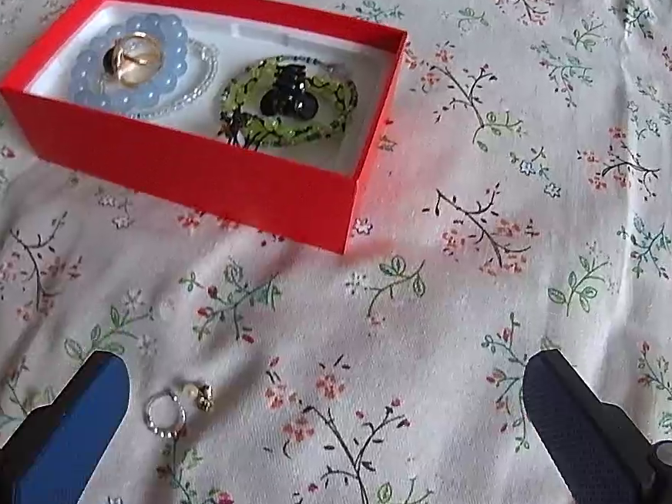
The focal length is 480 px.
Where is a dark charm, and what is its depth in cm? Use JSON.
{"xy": [290, 97], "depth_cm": 19.6}
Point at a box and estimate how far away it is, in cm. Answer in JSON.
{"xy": [298, 191], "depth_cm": 17.9}
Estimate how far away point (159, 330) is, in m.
0.185
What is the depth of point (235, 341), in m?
0.185
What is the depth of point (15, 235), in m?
0.201
